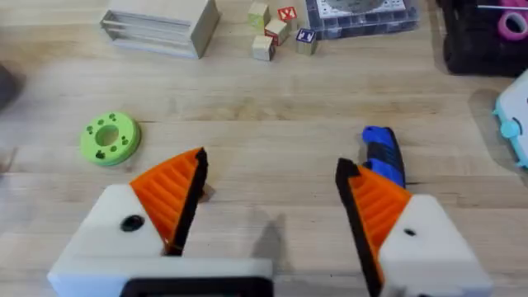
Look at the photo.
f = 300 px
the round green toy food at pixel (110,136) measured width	87 millimeters
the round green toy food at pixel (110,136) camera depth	486 millimeters
